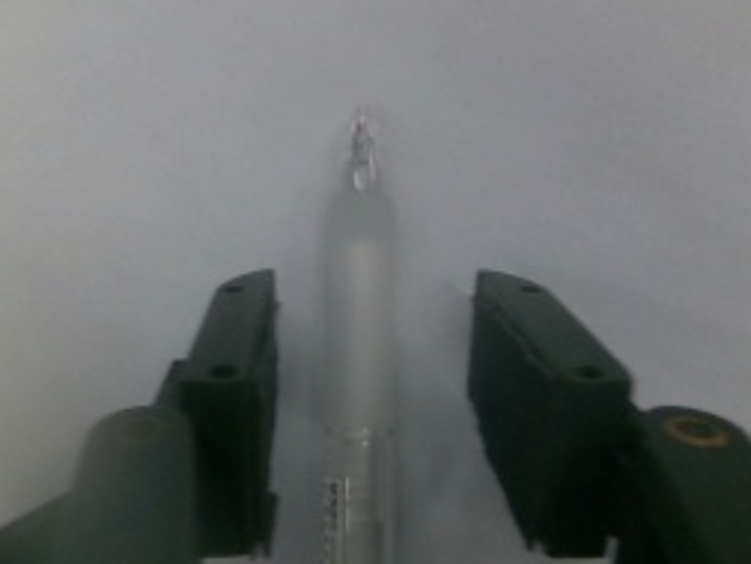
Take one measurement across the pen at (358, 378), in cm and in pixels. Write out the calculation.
Actual span ≈ 1.2 cm
Endpoints: (323, 378), (394, 378)
Apparent span = 394 − 323 = 71 px
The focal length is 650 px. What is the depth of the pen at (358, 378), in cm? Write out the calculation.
Depth = focal length × actual span / apparent span = 650 × 1.2 / 71 = 11.0 cm
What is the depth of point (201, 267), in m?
0.12
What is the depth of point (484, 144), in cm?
11.7
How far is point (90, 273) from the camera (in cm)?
11.5
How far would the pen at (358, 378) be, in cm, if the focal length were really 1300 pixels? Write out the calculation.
Depth = focal length × actual span / apparent span = 1300 × 1.2 / 71 = 22.0 cm
